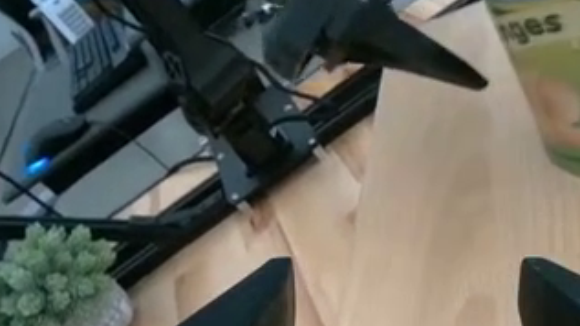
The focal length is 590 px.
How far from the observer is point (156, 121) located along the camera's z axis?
3.392ft

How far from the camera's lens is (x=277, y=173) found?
681 mm

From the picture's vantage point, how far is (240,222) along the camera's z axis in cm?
68.0

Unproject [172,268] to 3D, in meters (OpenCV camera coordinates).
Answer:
(-0.130, 0.120, 0.691)

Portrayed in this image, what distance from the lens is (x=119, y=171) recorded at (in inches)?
38.67

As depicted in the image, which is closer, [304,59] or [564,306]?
[564,306]

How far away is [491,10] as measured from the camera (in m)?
0.231

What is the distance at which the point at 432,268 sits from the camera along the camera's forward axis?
277 mm

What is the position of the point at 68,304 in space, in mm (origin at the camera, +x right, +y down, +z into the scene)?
(-206, 134, 584)

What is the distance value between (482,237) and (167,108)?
824 mm

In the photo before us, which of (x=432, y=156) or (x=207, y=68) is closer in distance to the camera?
(x=432, y=156)

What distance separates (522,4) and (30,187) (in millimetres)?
942

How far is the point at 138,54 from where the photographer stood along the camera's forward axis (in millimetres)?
1108

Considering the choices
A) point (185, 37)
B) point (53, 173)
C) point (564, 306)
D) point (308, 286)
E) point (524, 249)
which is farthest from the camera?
point (53, 173)

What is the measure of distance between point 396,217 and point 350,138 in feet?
1.183

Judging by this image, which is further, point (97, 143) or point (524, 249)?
point (97, 143)

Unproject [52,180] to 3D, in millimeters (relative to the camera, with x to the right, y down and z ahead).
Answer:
(-376, 29, 1000)

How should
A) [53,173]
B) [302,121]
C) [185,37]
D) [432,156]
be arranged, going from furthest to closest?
[53,173] → [302,121] → [185,37] → [432,156]

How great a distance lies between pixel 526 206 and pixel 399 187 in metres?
0.081

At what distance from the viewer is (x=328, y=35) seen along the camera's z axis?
25.8 cm

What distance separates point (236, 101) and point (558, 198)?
440 mm

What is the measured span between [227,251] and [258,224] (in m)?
0.044

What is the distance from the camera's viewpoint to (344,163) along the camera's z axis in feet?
2.122
